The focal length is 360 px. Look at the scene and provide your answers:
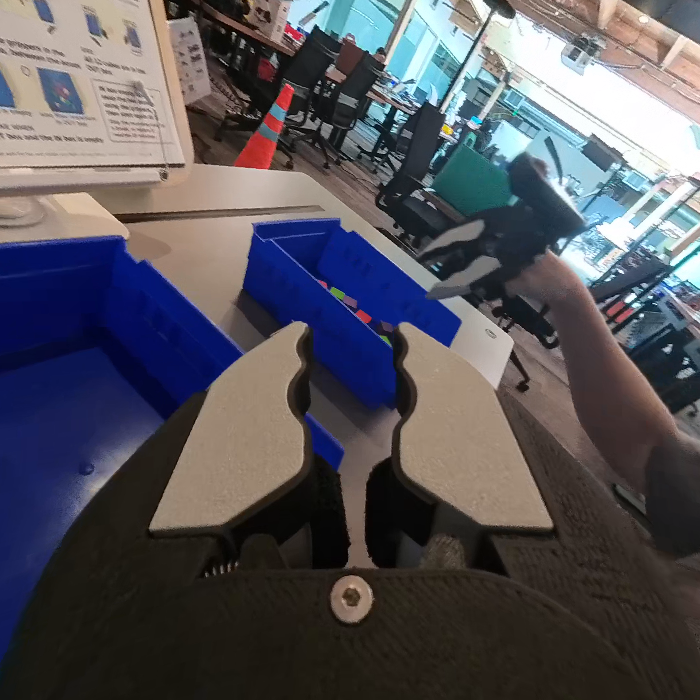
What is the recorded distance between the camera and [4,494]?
0.24 meters

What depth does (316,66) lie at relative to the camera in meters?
2.68

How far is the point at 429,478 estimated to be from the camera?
0.07 meters

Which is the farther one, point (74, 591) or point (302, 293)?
point (302, 293)

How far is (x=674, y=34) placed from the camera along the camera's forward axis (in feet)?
14.37

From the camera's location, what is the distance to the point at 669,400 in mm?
2759

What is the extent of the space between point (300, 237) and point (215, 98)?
13.089 feet

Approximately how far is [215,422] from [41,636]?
4.3cm

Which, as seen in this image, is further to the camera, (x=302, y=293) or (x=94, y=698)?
(x=302, y=293)

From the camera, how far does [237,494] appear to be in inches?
2.66

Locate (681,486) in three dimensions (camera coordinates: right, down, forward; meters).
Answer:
(0.369, 0.152, 0.391)

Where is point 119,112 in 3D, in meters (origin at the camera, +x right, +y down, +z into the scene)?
(-0.243, -0.251, 0.383)

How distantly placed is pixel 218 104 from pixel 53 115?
3953 mm

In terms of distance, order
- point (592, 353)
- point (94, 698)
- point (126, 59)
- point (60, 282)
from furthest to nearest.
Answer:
point (592, 353) → point (126, 59) → point (60, 282) → point (94, 698)

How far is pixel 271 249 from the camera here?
0.46 metres

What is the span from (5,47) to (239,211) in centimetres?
40.7

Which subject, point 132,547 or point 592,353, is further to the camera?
point 592,353

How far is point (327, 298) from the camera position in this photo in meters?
0.44

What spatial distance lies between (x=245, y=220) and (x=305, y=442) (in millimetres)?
681

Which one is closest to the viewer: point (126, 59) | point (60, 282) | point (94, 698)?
point (94, 698)

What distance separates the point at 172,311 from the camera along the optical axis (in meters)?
0.32

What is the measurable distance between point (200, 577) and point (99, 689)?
1.6cm

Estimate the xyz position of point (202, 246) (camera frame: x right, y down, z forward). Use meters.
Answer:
(-0.228, -0.161, 0.559)
